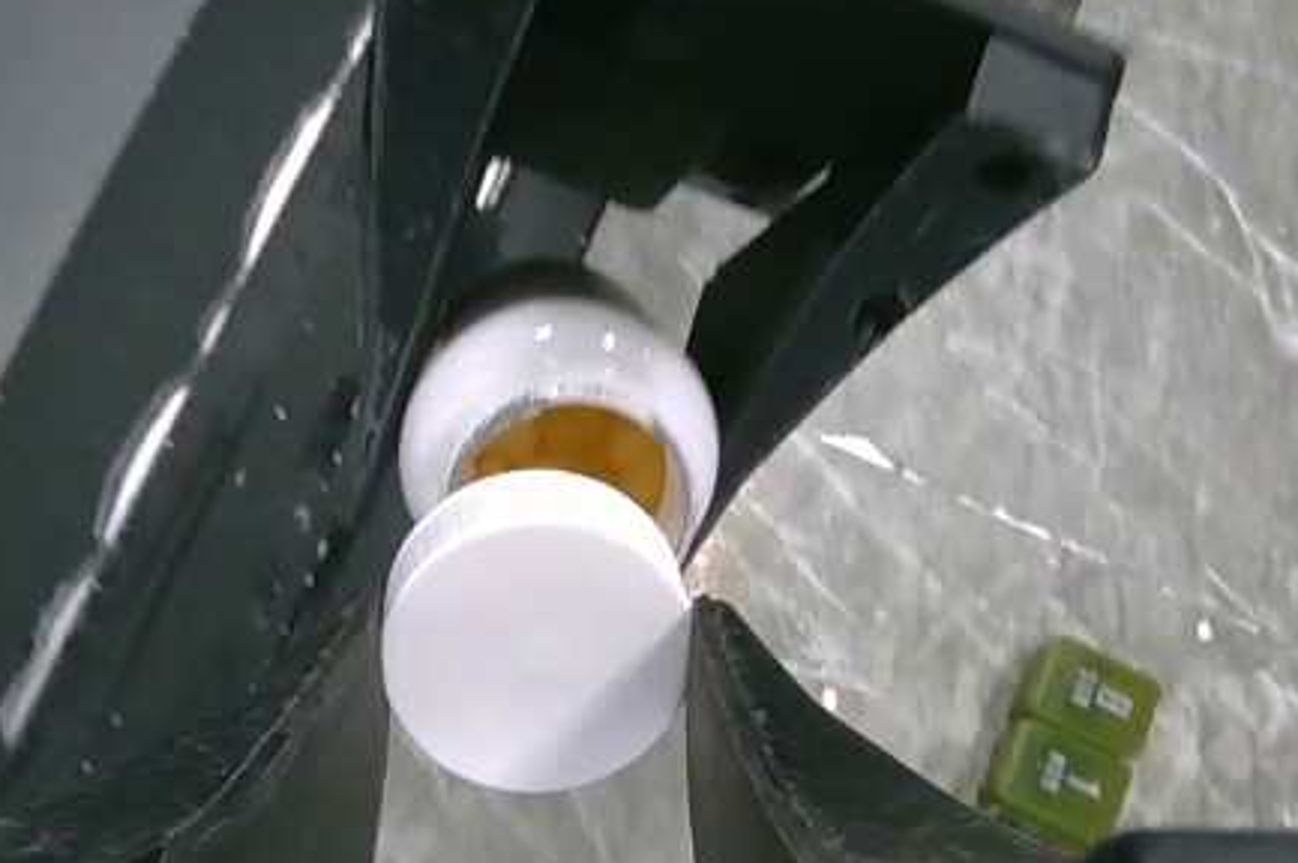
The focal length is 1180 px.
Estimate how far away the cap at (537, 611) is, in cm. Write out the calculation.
Physical size ≈ 4.1 cm
Edge pixels: (527, 792), (545, 472)
Apparent size = √((545 - 527)² + (792 - 472)²) = 321 px
Depth = focal length × physical size / apparent size = 1180 × 4.1 / 321 = 15.1 cm
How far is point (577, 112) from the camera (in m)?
0.205
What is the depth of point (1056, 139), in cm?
15.0
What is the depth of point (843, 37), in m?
0.161
